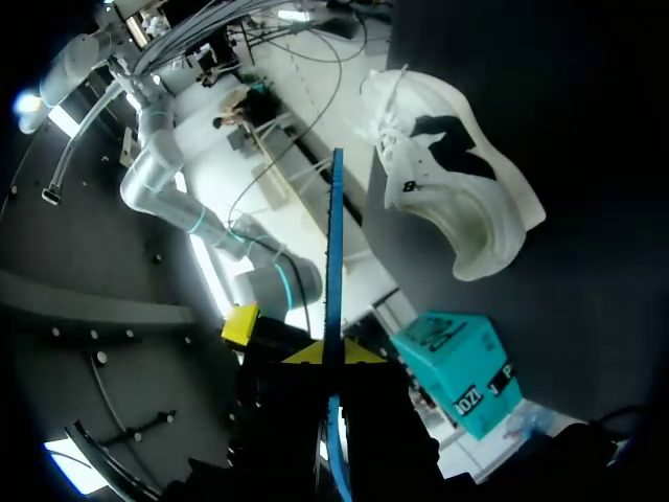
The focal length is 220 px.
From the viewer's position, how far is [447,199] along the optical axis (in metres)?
0.18

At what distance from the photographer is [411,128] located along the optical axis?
7.69 inches

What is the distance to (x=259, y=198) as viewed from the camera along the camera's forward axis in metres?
3.54

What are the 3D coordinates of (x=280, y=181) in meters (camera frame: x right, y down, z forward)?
(-0.928, -1.274, 3.524)

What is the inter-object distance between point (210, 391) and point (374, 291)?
2.80 m

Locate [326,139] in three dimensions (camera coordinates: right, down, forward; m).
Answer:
(-0.119, -1.599, 2.725)

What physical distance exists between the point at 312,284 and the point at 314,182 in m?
3.29

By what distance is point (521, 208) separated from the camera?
0.528 feet

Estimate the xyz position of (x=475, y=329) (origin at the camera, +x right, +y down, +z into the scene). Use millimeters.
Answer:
(279, 147, 361)

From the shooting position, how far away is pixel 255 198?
3.54 meters

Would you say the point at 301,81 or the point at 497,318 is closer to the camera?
the point at 497,318

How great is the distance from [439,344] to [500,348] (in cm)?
14.4

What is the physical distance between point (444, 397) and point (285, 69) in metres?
3.53

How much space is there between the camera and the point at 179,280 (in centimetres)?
291.9

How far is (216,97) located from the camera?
3.83 meters

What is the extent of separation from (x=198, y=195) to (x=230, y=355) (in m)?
3.01

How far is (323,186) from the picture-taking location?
11.380ft

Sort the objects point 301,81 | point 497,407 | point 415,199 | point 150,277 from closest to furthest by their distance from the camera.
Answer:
1. point 415,199
2. point 497,407
3. point 301,81
4. point 150,277

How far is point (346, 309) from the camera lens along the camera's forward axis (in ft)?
9.92

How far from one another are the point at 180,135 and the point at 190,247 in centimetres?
310.4

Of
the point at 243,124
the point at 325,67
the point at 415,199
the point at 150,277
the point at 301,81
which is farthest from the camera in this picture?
the point at 243,124

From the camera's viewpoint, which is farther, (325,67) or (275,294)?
(325,67)

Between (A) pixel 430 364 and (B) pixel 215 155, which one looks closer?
(A) pixel 430 364
